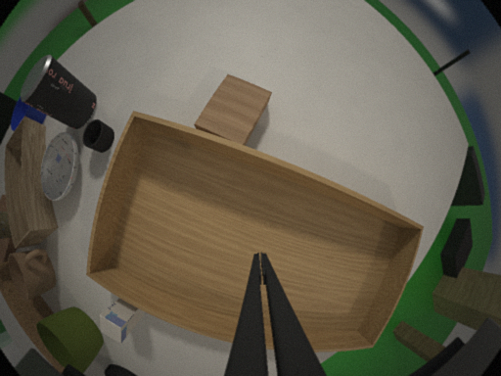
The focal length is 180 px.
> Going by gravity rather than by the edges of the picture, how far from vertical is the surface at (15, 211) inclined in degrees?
0 deg
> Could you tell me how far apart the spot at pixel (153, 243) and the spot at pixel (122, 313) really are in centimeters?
10 centimetres
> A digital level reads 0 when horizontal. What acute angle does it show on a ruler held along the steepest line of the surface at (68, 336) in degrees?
89 deg
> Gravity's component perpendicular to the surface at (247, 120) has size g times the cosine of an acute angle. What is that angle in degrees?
0 deg
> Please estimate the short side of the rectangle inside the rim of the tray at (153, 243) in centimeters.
18 centimetres
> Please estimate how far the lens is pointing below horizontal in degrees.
83 deg
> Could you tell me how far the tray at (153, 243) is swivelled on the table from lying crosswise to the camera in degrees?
20 deg
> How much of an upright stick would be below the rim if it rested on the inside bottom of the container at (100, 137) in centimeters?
3 centimetres
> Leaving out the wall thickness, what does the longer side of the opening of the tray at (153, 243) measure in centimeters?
38 centimetres
